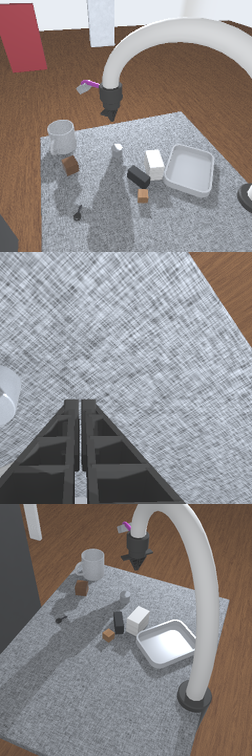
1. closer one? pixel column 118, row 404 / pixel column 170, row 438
Pixel column 118, row 404.
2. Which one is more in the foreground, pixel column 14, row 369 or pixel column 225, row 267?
Pixel column 14, row 369.
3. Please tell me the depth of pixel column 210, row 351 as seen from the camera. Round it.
22 cm.
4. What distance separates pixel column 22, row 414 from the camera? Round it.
23 cm.
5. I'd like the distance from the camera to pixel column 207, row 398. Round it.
25 cm.
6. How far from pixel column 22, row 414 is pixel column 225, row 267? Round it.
87 cm.
